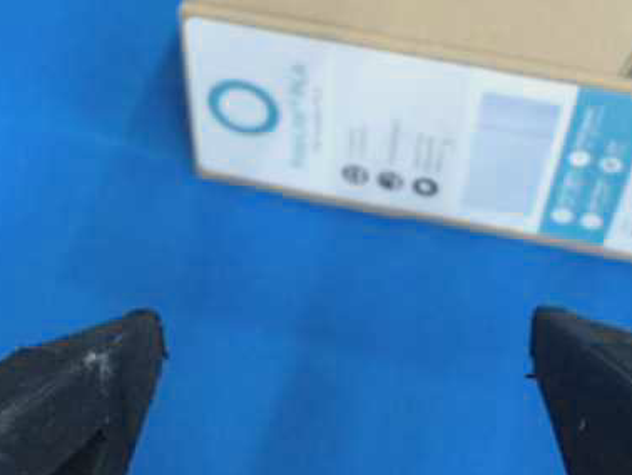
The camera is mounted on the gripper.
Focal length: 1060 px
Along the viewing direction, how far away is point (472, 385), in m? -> 0.310 metres
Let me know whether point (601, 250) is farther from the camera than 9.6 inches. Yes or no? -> Yes
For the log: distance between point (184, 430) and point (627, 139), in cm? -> 15.1 centimetres
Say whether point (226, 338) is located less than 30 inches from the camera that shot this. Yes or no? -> Yes
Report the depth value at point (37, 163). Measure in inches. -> 14.2 inches
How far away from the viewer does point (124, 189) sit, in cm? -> 35.4 centimetres
